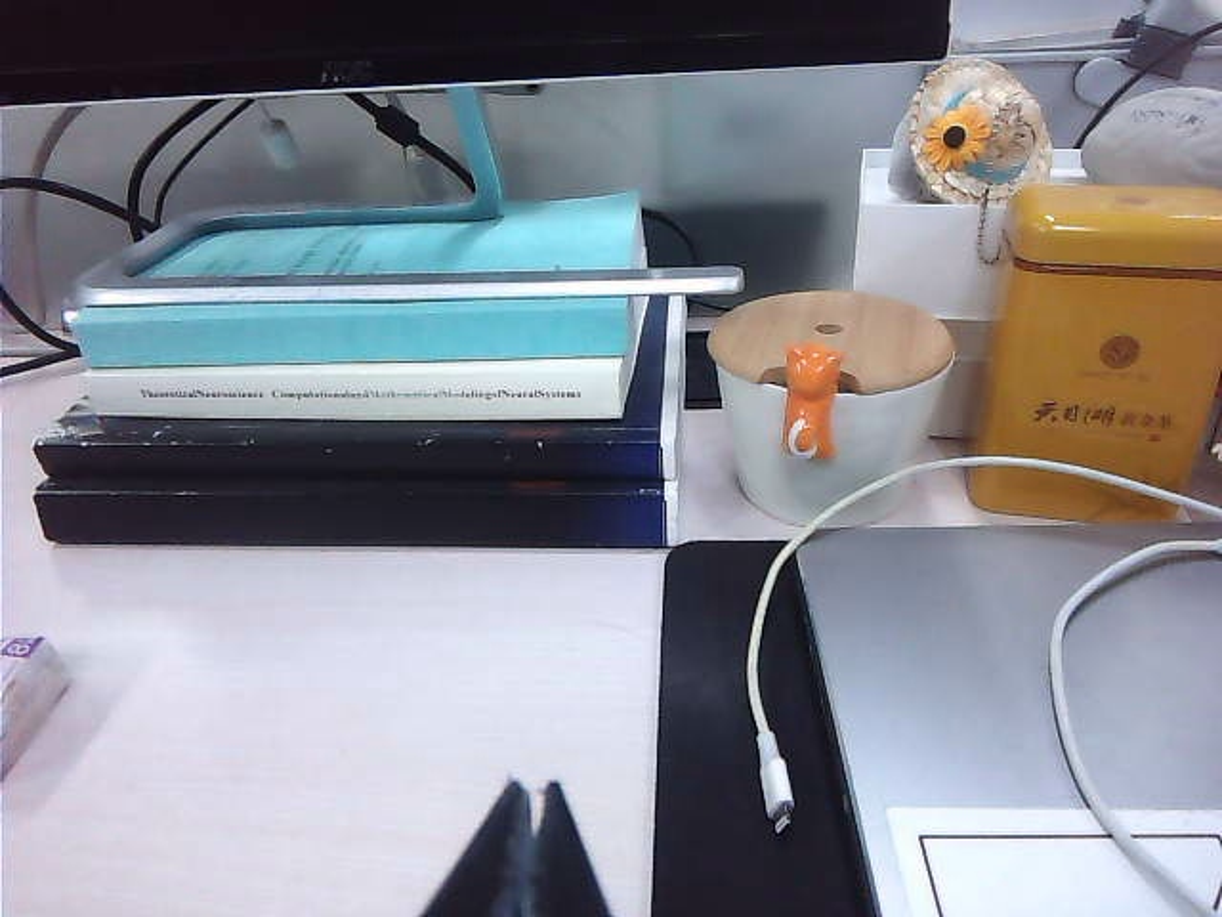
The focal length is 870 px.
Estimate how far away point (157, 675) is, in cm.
32.9
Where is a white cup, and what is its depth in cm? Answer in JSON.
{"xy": [829, 405], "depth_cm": 33.7}
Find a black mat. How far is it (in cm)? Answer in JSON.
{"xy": [736, 746], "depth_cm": 28.3}
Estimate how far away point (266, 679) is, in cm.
32.5
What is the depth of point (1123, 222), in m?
0.328
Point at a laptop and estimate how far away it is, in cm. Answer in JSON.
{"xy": [1012, 707], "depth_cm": 26.6}
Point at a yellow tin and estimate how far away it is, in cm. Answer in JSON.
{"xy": [1112, 344], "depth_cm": 34.6}
